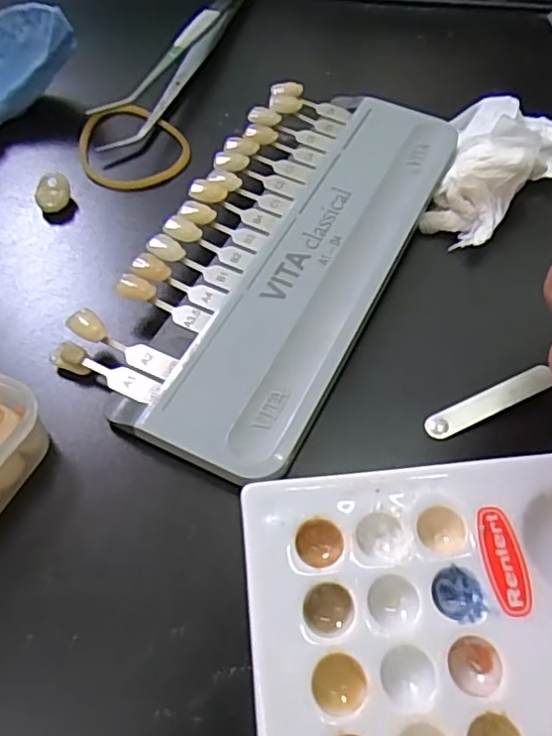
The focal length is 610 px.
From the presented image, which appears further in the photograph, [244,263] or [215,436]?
[244,263]

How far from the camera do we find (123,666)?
12.8 centimetres

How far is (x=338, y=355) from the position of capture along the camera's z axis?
0.163 metres

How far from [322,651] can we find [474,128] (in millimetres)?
183

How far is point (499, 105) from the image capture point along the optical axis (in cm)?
22.1

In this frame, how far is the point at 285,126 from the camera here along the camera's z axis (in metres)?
0.215

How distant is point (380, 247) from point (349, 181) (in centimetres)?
2.8

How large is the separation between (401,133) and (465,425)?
0.111m

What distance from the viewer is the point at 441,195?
0.198 m

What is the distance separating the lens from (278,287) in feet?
0.574

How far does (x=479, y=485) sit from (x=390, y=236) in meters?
0.084

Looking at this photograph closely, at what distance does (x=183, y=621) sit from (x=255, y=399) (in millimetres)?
54

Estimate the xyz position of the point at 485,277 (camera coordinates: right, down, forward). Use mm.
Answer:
(70, -30, 199)

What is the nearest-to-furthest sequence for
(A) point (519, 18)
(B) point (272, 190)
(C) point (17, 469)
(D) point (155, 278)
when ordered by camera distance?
1. (C) point (17, 469)
2. (D) point (155, 278)
3. (B) point (272, 190)
4. (A) point (519, 18)

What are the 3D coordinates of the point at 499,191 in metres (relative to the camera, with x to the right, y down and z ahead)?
(0.072, -0.056, 0.192)

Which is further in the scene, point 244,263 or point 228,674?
point 244,263

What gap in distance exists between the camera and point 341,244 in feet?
0.600

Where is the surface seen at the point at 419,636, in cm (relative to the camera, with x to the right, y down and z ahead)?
(2.9, 5.3, 12.0)

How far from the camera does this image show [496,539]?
0.427 ft

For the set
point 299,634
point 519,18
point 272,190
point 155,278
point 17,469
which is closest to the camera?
point 299,634

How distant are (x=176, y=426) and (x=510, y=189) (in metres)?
0.129

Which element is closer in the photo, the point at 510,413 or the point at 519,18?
the point at 510,413

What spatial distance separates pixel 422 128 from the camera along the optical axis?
0.692 feet
